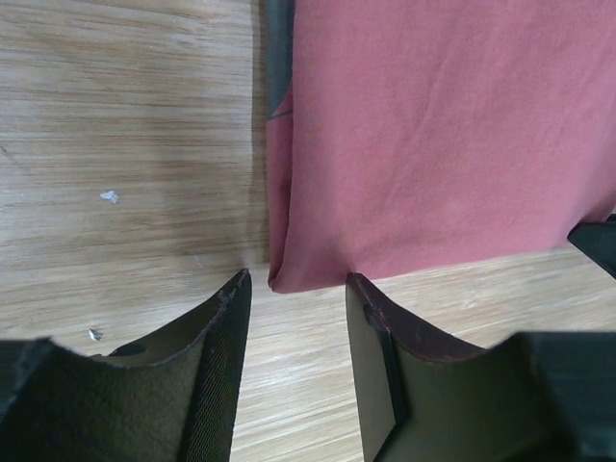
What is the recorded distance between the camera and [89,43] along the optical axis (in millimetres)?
98

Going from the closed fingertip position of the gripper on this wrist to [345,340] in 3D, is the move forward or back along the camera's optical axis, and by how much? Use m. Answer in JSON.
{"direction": "forward", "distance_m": 0.045}

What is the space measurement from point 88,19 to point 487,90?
0.133m

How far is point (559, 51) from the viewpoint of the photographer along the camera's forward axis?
14.6cm

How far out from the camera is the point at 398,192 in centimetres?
15.1

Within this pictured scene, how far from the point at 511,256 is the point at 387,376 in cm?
18.4

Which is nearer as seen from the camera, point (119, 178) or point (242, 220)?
point (119, 178)

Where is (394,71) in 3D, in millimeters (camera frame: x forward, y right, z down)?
(125, 28, -54)

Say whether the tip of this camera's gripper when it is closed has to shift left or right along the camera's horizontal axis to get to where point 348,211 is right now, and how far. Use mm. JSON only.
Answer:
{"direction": "right", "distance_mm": 19}

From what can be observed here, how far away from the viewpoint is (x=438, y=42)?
0.125 meters

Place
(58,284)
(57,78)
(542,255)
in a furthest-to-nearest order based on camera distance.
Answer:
(542,255), (58,284), (57,78)

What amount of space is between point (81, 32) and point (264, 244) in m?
0.087

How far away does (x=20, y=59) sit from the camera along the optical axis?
94 mm

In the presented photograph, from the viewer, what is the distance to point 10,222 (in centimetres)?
11.0

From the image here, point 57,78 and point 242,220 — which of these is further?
point 242,220

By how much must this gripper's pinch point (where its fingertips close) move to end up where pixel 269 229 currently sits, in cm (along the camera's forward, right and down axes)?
(-0.6, -1.1, -2.0)

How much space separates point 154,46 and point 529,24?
5.09 inches

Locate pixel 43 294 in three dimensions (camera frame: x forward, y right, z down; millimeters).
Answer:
(123, -87, 20)

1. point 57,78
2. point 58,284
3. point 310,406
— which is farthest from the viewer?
point 310,406

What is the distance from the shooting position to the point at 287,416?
20.5 centimetres

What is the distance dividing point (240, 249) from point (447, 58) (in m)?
0.101

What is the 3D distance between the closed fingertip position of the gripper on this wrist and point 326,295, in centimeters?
3.0

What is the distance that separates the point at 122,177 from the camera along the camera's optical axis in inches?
4.58

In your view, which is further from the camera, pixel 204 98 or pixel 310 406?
pixel 310 406

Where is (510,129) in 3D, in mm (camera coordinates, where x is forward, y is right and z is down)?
(157, 84, -43)

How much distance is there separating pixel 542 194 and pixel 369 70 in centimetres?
12.1

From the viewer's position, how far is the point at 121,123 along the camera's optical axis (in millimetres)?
109
